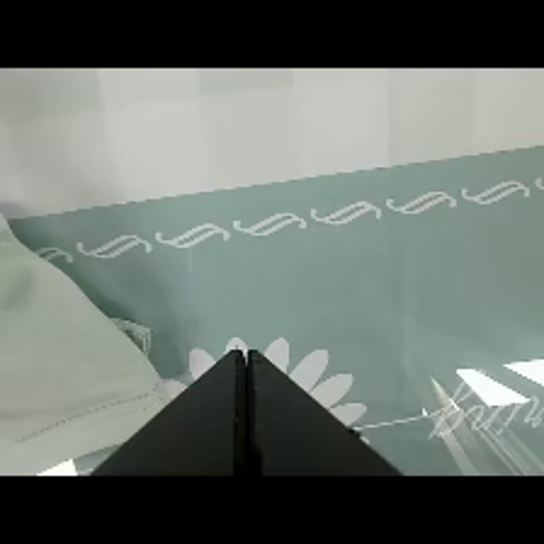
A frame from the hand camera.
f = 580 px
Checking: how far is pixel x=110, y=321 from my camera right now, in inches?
10.6
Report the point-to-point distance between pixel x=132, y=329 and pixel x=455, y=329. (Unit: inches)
6.2
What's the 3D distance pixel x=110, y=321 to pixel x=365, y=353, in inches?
4.9
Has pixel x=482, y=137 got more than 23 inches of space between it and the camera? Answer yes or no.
No
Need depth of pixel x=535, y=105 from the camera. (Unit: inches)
10.1
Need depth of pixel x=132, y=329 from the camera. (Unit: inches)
10.8
